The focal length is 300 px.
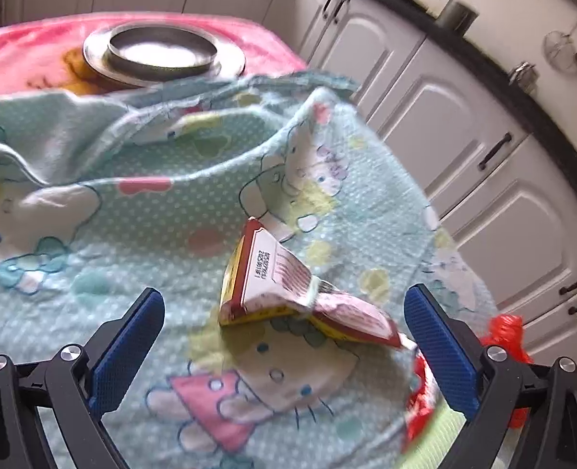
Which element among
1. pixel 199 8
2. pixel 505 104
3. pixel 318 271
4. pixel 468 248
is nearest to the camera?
pixel 318 271

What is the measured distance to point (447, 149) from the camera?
69.7cm

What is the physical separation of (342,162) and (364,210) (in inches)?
2.22

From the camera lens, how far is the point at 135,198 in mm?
157

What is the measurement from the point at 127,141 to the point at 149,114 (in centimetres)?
2.9

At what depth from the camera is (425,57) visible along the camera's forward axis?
659 mm

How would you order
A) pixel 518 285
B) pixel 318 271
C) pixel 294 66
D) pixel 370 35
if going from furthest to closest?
pixel 370 35
pixel 518 285
pixel 294 66
pixel 318 271

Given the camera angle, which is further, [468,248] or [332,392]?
[468,248]

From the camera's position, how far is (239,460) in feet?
0.391

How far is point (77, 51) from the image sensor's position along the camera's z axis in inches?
9.04

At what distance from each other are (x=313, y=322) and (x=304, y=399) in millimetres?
48

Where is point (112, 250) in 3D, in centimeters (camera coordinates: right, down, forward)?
(-10.1, 1.1, 14.9)

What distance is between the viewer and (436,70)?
648 millimetres

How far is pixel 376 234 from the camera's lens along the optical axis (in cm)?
25.3

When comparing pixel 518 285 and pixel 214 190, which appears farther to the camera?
pixel 518 285

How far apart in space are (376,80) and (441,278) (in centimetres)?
78.4

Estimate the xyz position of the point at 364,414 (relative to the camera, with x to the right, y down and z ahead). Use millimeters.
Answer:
(49, 116, 160)

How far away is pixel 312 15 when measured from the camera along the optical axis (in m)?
0.942

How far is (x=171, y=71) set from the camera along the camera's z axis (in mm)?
235

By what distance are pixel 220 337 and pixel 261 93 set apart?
0.793 ft

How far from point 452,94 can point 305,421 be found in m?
0.801

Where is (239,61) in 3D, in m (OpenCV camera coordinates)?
(-0.058, -0.207, 0.308)

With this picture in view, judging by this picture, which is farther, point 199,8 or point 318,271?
point 199,8
